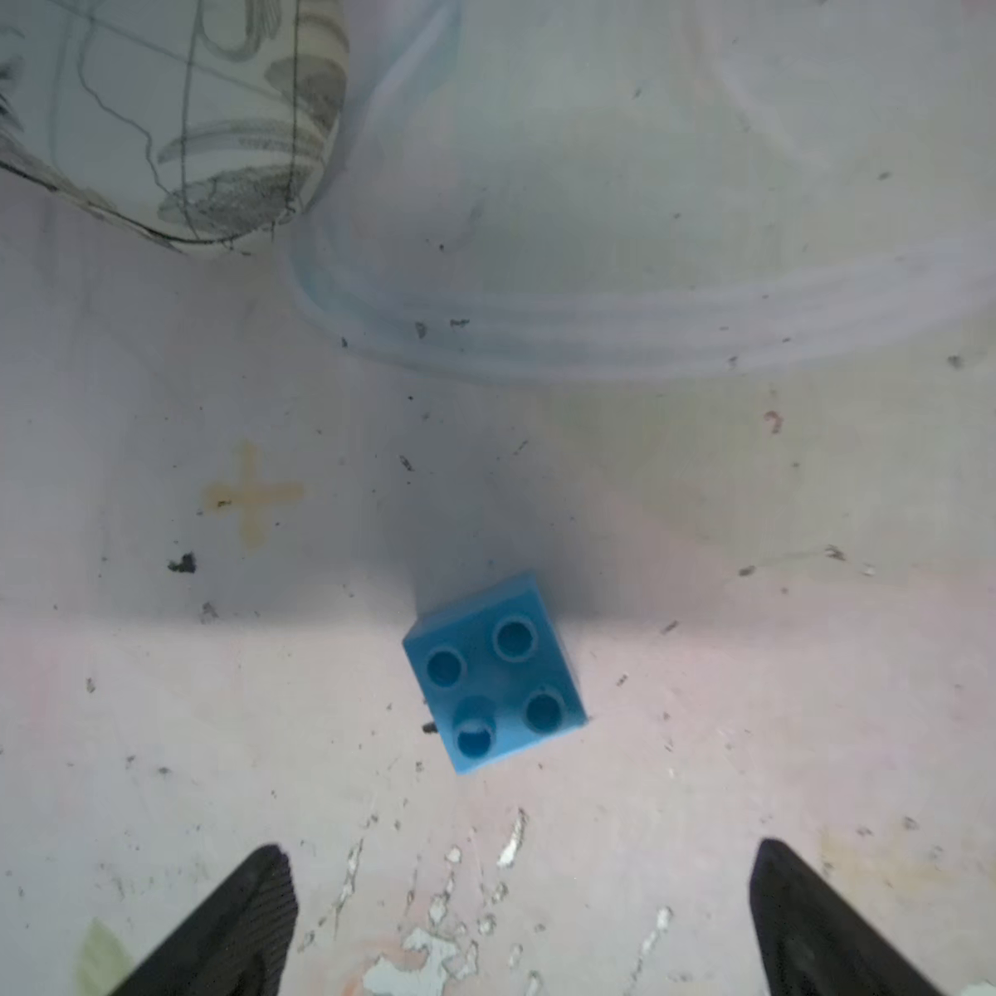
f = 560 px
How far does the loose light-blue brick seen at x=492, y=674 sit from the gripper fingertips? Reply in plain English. roughly 3.6 cm
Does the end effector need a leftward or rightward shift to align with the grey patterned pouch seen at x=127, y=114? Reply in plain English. For the grey patterned pouch seen at x=127, y=114, it's left.
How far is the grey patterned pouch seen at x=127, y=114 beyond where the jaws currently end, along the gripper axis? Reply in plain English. The grey patterned pouch seen at x=127, y=114 is 5.6 cm ahead.
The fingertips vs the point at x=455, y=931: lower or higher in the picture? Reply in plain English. In the picture, the fingertips appear higher than the point at x=455, y=931.
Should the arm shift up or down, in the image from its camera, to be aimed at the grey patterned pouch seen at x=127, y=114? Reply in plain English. Looks like up.
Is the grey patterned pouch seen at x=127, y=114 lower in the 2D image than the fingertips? No.
